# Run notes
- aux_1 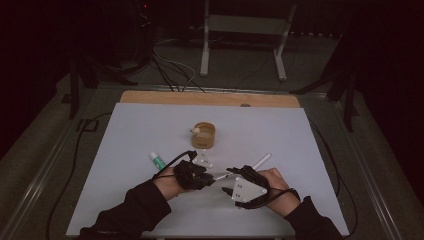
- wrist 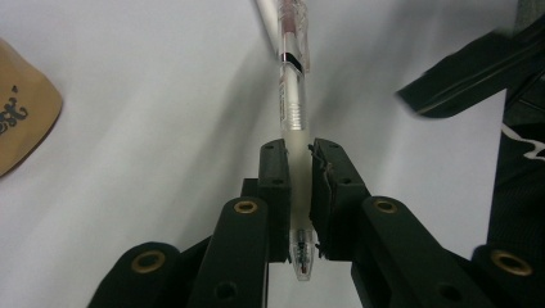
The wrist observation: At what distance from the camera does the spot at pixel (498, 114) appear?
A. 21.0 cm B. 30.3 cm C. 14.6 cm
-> A. 21.0 cm
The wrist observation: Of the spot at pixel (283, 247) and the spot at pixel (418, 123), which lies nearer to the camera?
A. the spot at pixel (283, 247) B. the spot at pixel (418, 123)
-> A. the spot at pixel (283, 247)
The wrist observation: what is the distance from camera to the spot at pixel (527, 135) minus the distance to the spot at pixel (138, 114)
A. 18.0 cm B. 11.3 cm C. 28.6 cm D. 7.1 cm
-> D. 7.1 cm
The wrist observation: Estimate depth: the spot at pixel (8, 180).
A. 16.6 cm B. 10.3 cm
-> A. 16.6 cm
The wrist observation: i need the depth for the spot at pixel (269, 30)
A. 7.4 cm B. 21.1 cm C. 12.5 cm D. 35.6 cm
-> B. 21.1 cm
